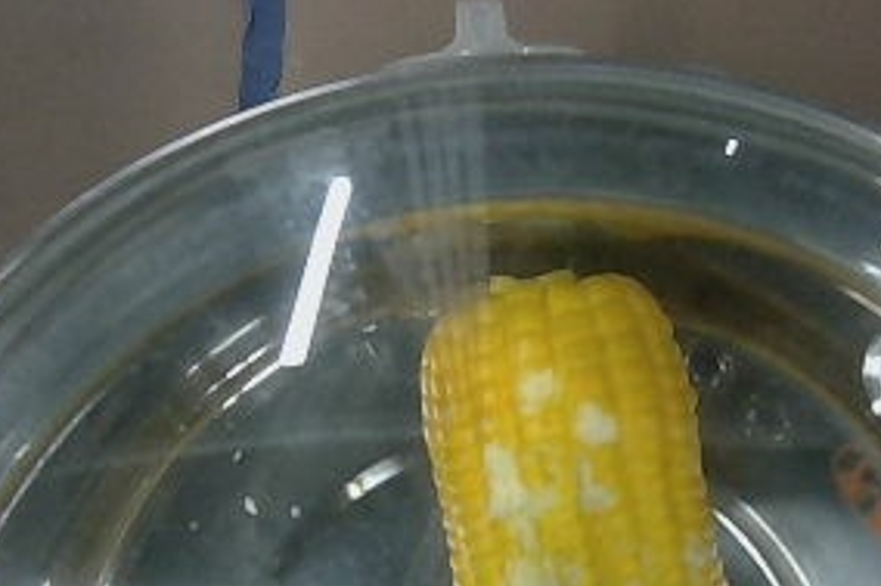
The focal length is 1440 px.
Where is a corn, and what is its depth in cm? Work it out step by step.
Location: (553, 379)
Edges: (451, 547), (708, 502)
Apparent size = √((708 - 451)² + (547 - 502)²) = 261 px
Real size ≈ 4.8 cm
Depth = focal length × real size / apparent size = 1440 × 4.8 / 261 = 26.5 cm
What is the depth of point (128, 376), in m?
0.241
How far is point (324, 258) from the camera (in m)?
0.245
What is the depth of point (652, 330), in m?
0.262
